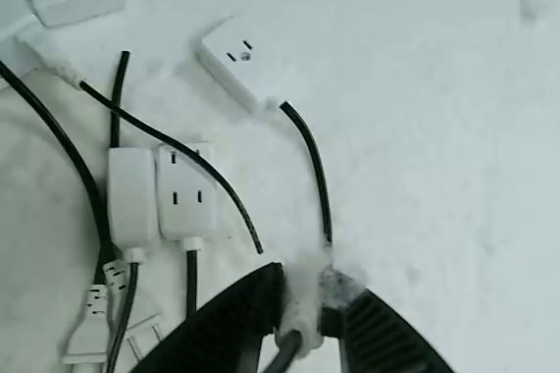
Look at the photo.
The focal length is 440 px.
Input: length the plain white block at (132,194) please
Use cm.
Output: 5.1 centimeters
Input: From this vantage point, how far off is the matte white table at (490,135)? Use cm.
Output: 28.3 centimeters
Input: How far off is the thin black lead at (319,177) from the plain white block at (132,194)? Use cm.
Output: 10.1 centimeters
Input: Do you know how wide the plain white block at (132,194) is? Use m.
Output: 0.022 meters
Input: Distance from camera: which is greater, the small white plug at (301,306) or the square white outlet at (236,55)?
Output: the square white outlet
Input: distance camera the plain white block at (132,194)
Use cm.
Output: 21.6 centimeters
